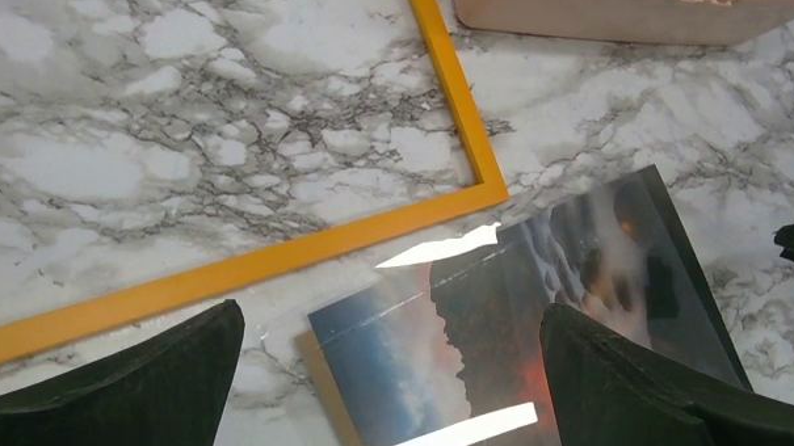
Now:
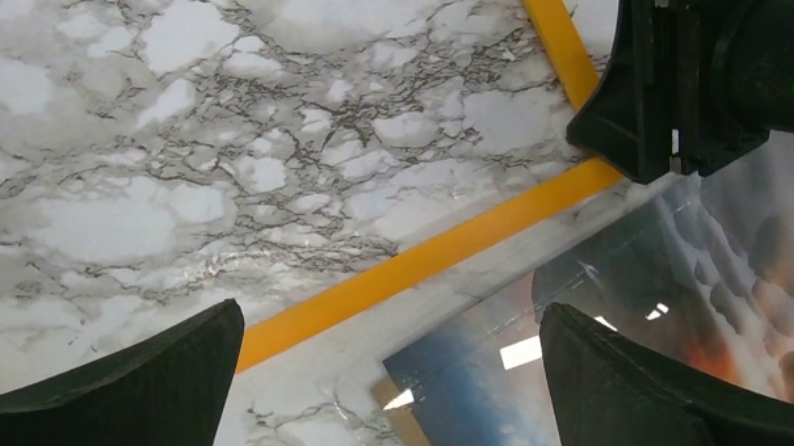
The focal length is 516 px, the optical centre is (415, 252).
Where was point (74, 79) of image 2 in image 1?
[75, 45]
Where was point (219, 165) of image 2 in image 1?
[192, 138]
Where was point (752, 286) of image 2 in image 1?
[582, 296]
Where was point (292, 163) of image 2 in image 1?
[253, 148]
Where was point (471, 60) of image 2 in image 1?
[399, 103]
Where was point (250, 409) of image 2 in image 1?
hidden
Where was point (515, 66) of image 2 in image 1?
[429, 114]
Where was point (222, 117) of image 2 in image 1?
[200, 102]
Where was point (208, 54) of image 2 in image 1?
[197, 53]
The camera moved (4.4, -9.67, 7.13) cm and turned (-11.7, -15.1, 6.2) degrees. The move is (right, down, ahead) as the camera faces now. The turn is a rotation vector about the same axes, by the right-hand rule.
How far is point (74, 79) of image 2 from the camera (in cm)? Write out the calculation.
In image 1: (75, 45)
Lens distortion: small
With the camera's turn undone = (75, 45) rotated by (11.7, 15.1, -6.2) degrees = (199, -20)
Shift in x = 199 − 74 = 125 px
Pixels from centre = 199 − 415 = -216 px
Depth = (focal length × move right − pixels from centre × move ahead) / shift = (516 × 4.4 − (-216) × 7.13) / 125 = (2270.4 − (-1540.08)) / 125 = 3810.48 / 125 = 30.5 cm
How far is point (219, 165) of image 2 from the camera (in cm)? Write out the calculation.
In image 1: (192, 138)
Lens distortion: small
With the camera's turn undone = (192, 138) rotated by (11.7, 15.1, -6.2) degrees = (315, 52)
Shift in y = 52 − 165 = -113 px
Pixels from centre = 52 − 252 = -200 px
Depth = (focal length × move down − pixels from centre × move ahead) / shift = (516 × (-9.67) − (-200) × 7.13) / (-113) = (-4989.72 − (-1426)) / (-113) = -3563.72 / (-113) = 31.5 cm
